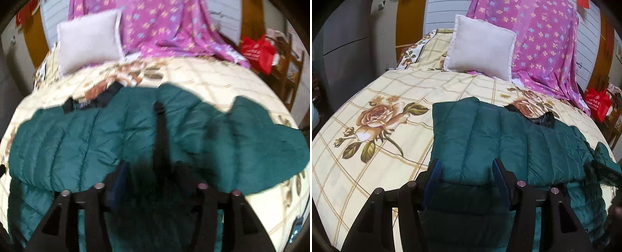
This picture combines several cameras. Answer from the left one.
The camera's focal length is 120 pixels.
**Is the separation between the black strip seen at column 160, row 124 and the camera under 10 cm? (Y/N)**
N

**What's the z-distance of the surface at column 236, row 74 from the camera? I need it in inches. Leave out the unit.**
13.9

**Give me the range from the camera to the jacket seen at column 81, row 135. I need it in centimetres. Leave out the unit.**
14.9

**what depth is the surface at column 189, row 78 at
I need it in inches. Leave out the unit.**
12.4

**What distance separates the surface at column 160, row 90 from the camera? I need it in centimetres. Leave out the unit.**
21.7

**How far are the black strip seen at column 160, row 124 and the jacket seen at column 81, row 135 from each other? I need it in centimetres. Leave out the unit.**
11.3

